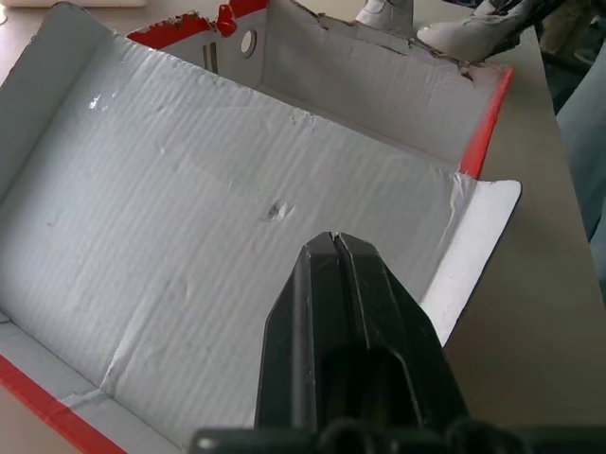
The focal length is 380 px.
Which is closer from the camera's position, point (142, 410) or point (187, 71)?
point (142, 410)

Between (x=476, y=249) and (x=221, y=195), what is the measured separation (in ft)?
0.315

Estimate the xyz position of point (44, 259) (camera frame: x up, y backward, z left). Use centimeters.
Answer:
(-1.4, -16.0, 11.3)

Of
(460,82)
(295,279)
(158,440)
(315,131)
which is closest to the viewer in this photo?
(295,279)

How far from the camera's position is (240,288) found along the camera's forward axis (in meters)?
0.138

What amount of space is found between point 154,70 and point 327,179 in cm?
10.1

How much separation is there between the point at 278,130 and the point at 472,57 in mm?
284

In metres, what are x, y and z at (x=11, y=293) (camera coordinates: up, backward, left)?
(-0.030, -0.162, 0.129)

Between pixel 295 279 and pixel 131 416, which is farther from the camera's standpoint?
pixel 131 416

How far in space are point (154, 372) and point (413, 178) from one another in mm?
121

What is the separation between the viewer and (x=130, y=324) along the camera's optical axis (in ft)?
0.466

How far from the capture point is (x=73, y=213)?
16.1 cm

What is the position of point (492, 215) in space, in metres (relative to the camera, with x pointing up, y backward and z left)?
(0.004, -0.124, -0.063)

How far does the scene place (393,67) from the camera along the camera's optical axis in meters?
0.284

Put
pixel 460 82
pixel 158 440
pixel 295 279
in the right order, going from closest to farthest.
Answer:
1. pixel 295 279
2. pixel 158 440
3. pixel 460 82

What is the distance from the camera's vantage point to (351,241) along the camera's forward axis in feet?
0.295

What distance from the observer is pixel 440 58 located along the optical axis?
0.876ft

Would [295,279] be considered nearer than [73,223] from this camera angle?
Yes

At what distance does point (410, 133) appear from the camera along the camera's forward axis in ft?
0.947

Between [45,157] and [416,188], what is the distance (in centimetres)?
16.9

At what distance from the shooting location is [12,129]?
17.1cm

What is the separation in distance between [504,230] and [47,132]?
0.202 meters

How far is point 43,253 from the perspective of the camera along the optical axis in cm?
16.1
